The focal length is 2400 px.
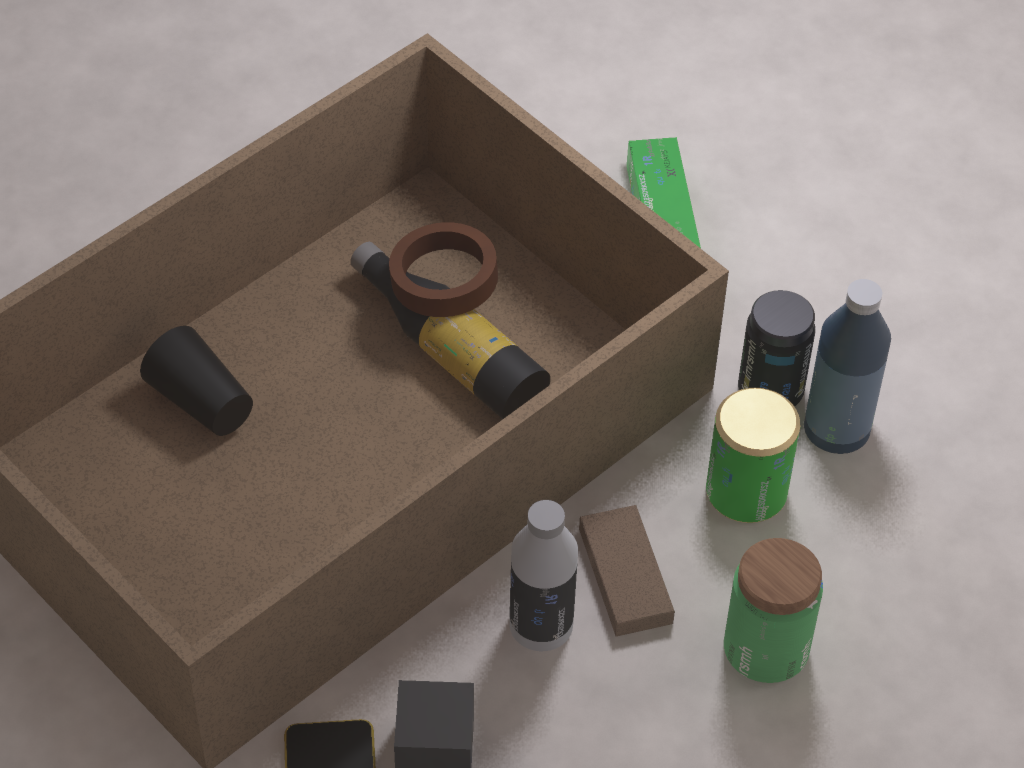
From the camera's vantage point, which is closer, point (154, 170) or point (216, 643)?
point (216, 643)

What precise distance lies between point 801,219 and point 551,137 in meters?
0.310

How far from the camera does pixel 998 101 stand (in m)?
2.476

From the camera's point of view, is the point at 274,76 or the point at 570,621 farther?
the point at 274,76

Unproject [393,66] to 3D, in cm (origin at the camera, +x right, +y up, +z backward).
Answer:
(-11.2, 29.9, -225.4)

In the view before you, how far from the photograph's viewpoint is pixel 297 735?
1999mm

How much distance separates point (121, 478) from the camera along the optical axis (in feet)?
7.098

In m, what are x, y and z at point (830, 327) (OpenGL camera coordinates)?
(0.279, 0.049, -2.096)

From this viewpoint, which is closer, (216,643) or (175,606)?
(216,643)

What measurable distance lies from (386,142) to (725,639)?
611mm

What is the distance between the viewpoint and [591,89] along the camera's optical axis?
2.478 metres

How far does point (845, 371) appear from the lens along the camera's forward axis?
2.102 m

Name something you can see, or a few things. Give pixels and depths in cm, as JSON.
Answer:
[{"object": "jar", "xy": [773, 610], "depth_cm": 195.6}]

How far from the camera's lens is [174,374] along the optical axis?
216.7 centimetres

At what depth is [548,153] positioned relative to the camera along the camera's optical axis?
7.240 feet

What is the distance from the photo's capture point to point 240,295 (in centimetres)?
229.7

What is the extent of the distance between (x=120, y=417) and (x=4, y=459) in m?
0.245

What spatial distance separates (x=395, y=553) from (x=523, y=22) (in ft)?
2.524
